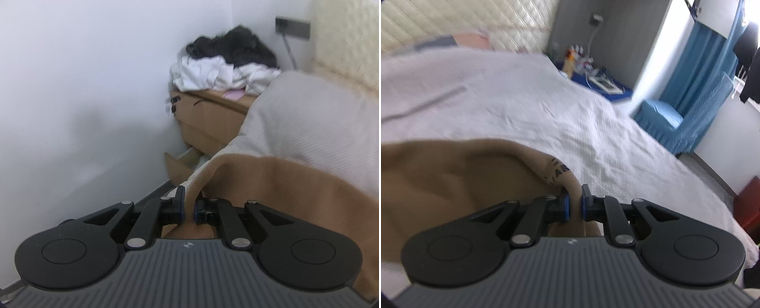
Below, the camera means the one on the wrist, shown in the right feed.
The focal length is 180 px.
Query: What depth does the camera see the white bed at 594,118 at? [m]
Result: 0.462 m
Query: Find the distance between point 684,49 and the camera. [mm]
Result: 1171 mm
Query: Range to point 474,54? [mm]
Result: 409 mm
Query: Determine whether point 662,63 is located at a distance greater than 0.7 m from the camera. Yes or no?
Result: Yes
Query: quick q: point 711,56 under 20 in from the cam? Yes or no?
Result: No
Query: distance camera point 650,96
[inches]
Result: 51.1 in
